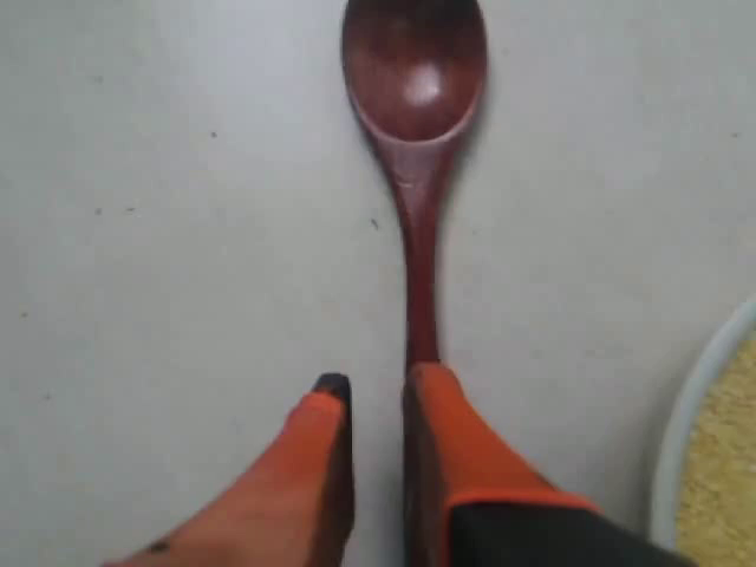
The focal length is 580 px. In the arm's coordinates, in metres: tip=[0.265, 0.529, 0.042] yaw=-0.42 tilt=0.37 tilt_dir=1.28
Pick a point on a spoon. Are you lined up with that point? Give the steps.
Spoon: pixel (414, 53)
Where the gripper would land: (387, 381)
Error right in the picture ≈ 0.006 m
Error up in the picture ≈ 0.090 m
Picture right, in the arm's axes = (cos(yaw), sin(yaw)) = (cos(-0.42), sin(-0.42)) = (0.913, -0.408)
Picture up, in the arm's axes = (-sin(yaw), cos(yaw)) = (0.408, 0.913)
Move = error right × picture right + error up × picture up = 0.006 × (0.913, -0.408) + 0.090 × (0.408, 0.913) = (0.042, 0.080) m
Goal = tip + move = (0.265, 0.529) + (0.042, 0.080) = (0.307, 0.609) m
Length of the move = √(0.042² + 0.080²) = 0.090 m
Lined up (within 0.02 m)? 0.090 ≥ 0.02, so no
